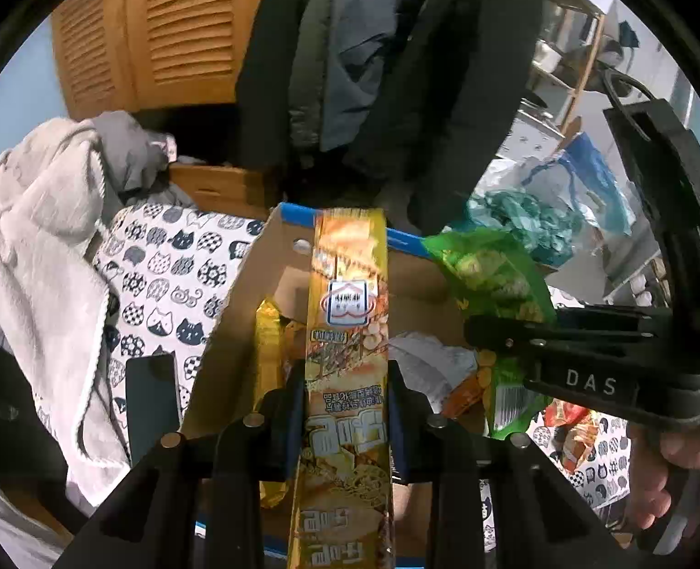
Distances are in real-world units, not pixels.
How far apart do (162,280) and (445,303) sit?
15.47 inches

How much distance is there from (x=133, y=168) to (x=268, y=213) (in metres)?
0.43

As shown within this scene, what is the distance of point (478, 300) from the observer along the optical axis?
14.2 centimetres

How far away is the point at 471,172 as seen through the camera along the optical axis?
0.43 meters

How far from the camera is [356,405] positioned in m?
0.10

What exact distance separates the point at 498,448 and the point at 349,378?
61 millimetres

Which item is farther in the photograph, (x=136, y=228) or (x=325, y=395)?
(x=136, y=228)

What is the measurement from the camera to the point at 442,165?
43.1 centimetres

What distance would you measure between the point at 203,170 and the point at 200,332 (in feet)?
1.97

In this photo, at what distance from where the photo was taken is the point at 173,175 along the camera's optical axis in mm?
701

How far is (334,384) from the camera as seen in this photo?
0.10 meters

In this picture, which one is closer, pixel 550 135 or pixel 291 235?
pixel 291 235

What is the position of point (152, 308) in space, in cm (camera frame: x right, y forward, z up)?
(-26.9, 31.2, -3.0)

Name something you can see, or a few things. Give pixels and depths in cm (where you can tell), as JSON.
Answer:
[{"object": "grey towel", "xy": [48, 260]}, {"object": "crumpled white packet", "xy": [427, 357]}, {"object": "open cardboard box", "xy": [235, 315], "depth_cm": 23.5}, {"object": "long gold snack packet", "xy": [347, 334], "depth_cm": 11.1}]

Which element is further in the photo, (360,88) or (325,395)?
(360,88)

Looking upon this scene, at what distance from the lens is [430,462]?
0.07 m

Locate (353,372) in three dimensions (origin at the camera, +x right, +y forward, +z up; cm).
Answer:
(0.2, 10.5, -3.4)

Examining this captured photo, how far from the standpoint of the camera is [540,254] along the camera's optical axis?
52.9 cm
